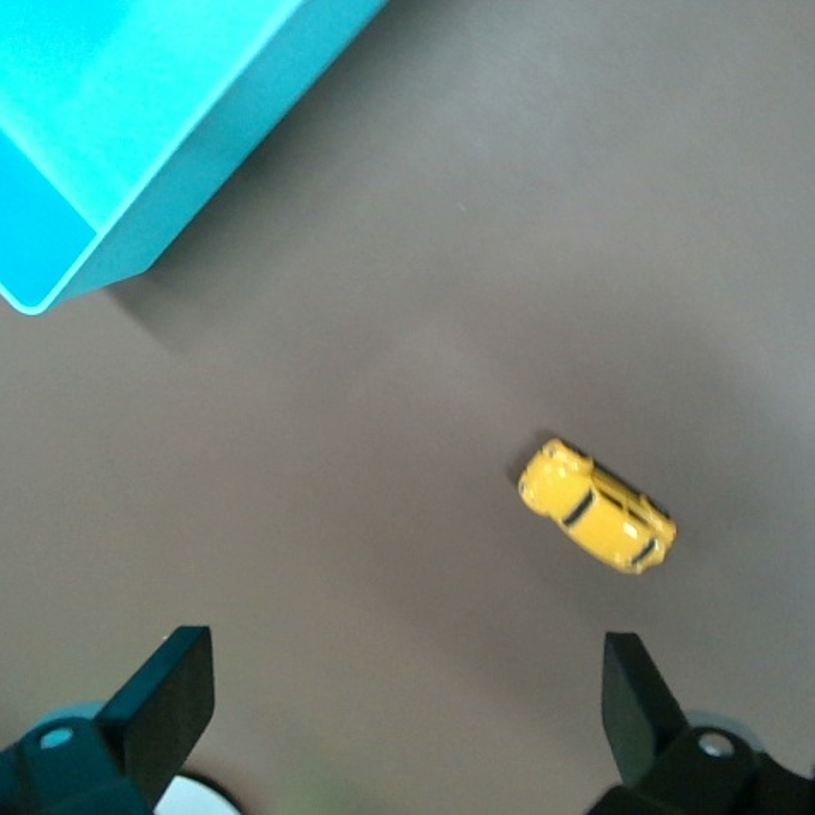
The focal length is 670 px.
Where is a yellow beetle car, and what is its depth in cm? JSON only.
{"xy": [598, 507], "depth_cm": 41.7}
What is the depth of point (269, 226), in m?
0.424
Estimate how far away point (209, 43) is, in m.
0.393
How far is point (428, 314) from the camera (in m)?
0.426
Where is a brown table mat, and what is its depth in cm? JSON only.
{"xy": [788, 257], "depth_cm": 38.0}
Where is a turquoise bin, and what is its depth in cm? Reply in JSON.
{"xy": [156, 190], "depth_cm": 34.1}
